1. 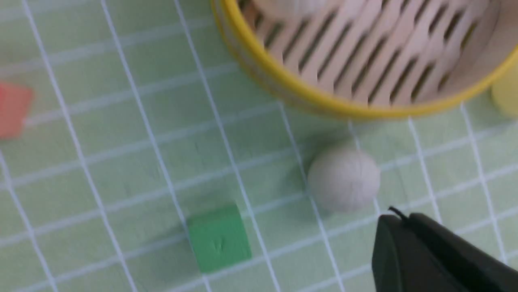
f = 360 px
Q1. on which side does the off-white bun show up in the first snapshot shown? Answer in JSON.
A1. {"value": "right"}

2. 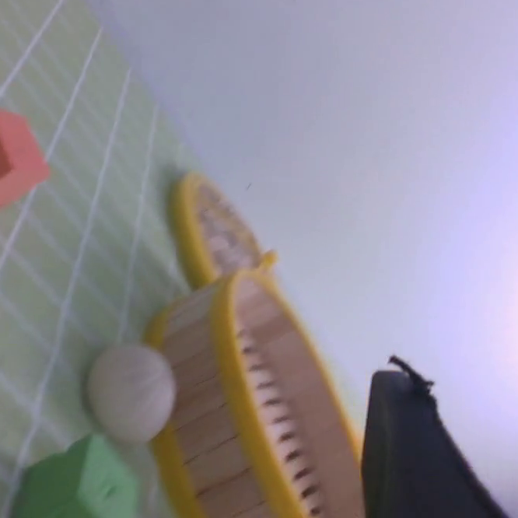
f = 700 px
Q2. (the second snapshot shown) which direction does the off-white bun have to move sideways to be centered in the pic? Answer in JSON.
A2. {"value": "right"}

